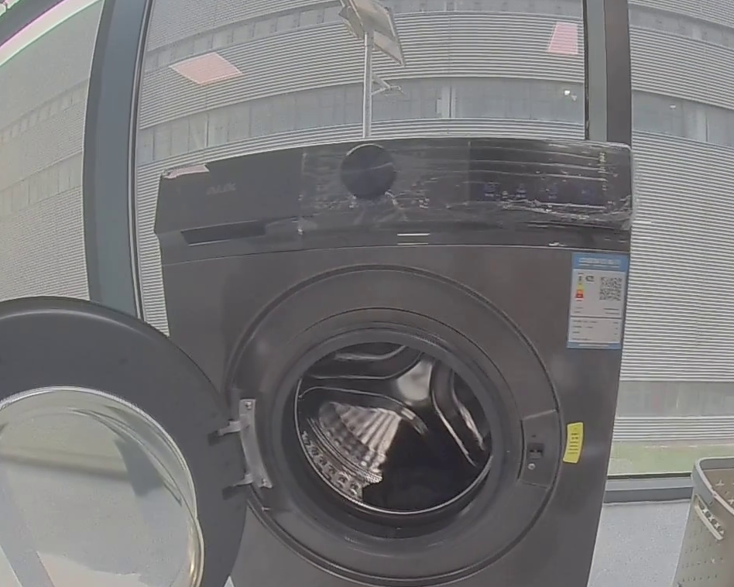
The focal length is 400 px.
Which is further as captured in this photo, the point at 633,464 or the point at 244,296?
the point at 633,464

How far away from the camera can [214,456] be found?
1.568 feet

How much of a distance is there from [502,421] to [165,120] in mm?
1395

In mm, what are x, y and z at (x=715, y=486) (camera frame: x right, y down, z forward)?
(664, 349, 520)

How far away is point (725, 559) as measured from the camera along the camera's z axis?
357 millimetres

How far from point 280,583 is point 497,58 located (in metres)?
1.285

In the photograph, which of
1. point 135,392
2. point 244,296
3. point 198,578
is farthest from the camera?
point 244,296

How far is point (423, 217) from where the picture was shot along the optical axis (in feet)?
1.462

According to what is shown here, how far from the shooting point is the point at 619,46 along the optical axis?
82.1cm

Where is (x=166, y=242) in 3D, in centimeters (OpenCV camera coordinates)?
(-26.6, -7.5, 53.9)

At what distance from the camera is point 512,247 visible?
0.427 m

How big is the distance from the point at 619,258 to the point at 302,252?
1.191 ft

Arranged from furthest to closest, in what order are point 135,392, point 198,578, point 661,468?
point 661,468
point 135,392
point 198,578

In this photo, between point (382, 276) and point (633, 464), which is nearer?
point (382, 276)

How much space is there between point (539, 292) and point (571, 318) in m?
0.049

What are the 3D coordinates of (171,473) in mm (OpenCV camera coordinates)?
(-220, 179, 399)

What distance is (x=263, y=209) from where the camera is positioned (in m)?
0.491

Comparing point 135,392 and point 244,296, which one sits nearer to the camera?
point 135,392

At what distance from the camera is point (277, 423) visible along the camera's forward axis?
1.723 feet

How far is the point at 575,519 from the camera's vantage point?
1.389 feet

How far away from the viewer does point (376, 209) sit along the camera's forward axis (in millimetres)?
455

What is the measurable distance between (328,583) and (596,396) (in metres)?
0.486

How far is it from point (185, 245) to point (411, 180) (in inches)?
11.76
